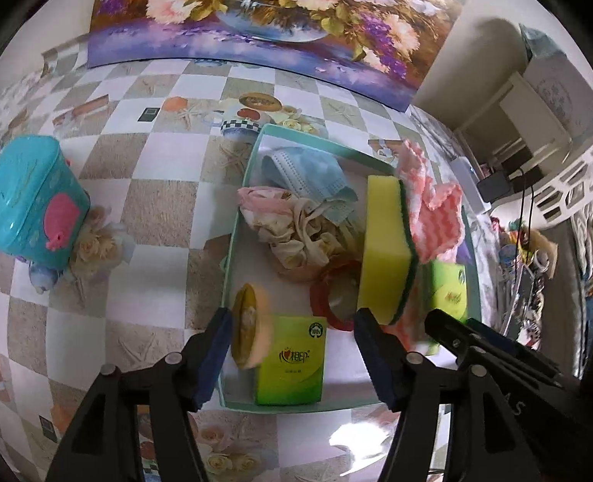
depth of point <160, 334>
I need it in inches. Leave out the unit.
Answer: 5.5
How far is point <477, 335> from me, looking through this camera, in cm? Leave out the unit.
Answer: 9.8
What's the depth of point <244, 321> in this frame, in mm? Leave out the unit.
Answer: 125
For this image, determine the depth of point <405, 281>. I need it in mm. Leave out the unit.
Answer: 118
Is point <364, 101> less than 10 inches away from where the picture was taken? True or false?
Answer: False
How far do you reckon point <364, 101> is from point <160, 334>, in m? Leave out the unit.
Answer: 0.420
